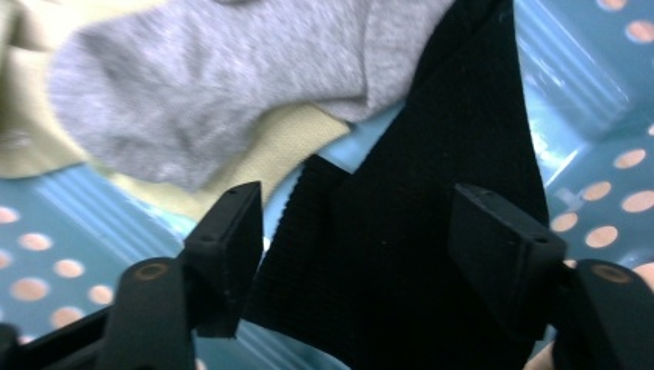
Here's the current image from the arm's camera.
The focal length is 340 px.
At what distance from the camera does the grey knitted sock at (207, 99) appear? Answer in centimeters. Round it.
about 11 cm
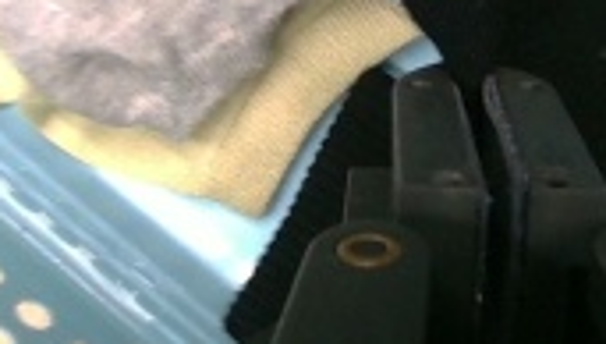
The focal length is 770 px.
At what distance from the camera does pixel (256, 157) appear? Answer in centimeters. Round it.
about 19 cm
